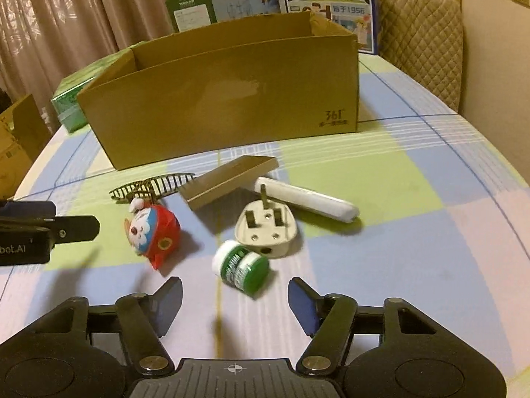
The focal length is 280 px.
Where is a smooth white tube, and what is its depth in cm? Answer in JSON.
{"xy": [306, 199], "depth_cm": 21.7}
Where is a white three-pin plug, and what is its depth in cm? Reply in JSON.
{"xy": [267, 229], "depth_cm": 22.0}
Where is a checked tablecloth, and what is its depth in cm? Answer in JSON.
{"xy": [421, 190], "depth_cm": 23.4}
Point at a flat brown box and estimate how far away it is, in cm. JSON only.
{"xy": [230, 184], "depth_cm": 23.1}
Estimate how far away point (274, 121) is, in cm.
31.2
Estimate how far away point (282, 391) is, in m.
0.048
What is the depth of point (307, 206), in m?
0.218
